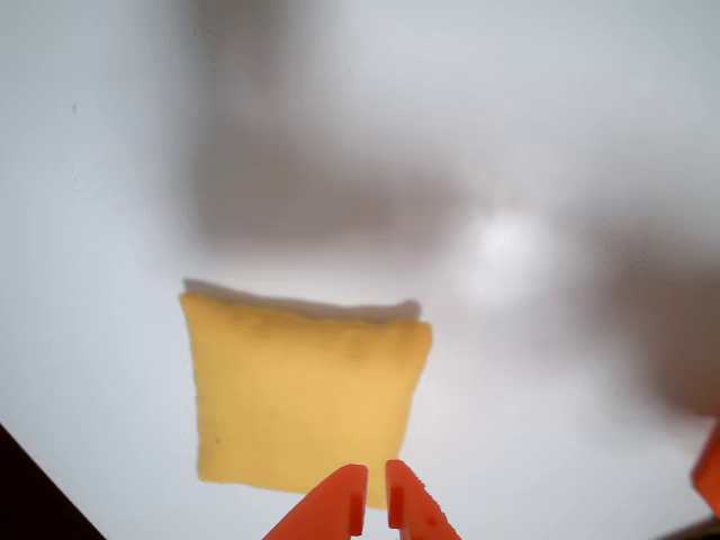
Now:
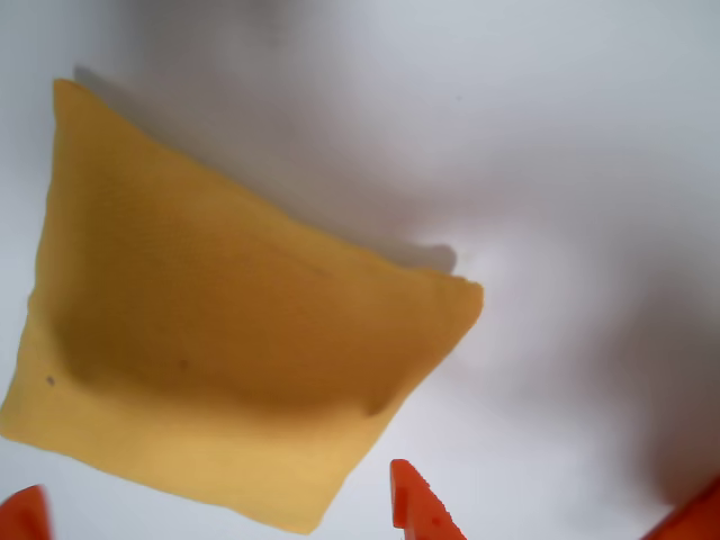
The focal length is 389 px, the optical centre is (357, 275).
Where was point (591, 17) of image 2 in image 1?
[472, 100]
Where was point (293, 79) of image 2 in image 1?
[303, 213]
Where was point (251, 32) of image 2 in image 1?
[272, 198]
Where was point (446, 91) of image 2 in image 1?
[395, 184]
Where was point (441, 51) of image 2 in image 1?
[383, 163]
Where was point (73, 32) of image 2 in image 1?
[185, 233]
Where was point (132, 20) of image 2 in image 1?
[211, 217]
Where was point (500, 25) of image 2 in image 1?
[412, 133]
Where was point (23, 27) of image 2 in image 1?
[159, 240]
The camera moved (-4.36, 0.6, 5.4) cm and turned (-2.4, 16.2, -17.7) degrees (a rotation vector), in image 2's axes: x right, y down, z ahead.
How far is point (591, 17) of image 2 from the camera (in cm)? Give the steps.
Same point in image 1: (472, 100)
Lens distortion: small
Corrected for the turn = (472, 100) rotated by (2.4, -16.2, 17.7) degrees = (409, 117)
Parallax in x = 409 − 591 = -182 px
Pixels from centre = 409 − 357 = 52 px
Depth = (focal length × move right − pixels from centre × move ahead) / parallax = (389 × (-4.36) − 52 × 5.4) / (-182) = (-1696.04 − 280.8) / (-182) = -1976.84 / (-182) = 10.9 cm
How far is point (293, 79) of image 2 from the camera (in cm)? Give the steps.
Same point in image 1: (303, 213)
Lens distortion: small
Corrected for the turn = (303, 213) rotated by (2.4, -16.2, 17.7) degrees = (211, 158)
Parallax in x = 211 − 293 = -82 px
Pixels from centre = 211 − 357 = -146 px
Depth = (focal length × move right − pixels from centre × move ahead) / parallax = (389 × (-4.36) − (-146) × 5.4) / (-82) = (-1696.04 − (-788.4)) / (-82) = -907.64 / (-82) = 11.1 cm
